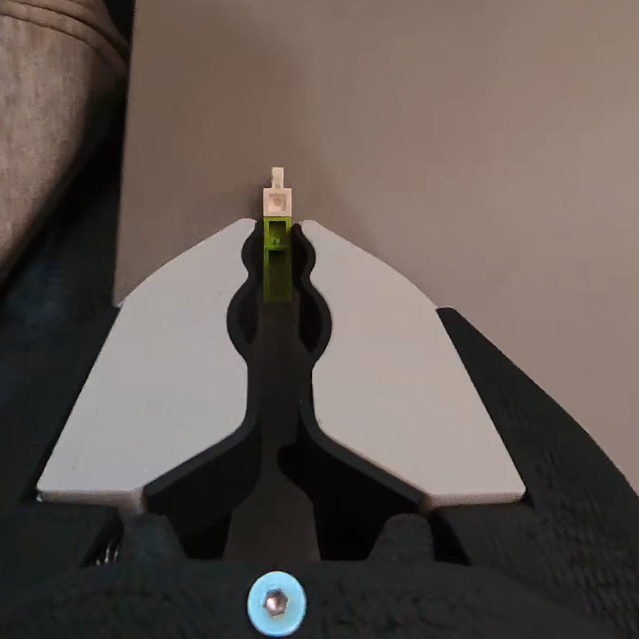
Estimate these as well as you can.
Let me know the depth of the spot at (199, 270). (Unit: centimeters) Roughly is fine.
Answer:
10cm
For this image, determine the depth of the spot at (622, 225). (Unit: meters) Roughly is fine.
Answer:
0.15m
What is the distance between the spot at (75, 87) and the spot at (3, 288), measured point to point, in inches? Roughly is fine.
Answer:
5in
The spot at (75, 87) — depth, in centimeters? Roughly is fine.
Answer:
20cm
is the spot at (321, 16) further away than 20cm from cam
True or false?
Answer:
False
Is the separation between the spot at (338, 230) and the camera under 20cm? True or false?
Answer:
True
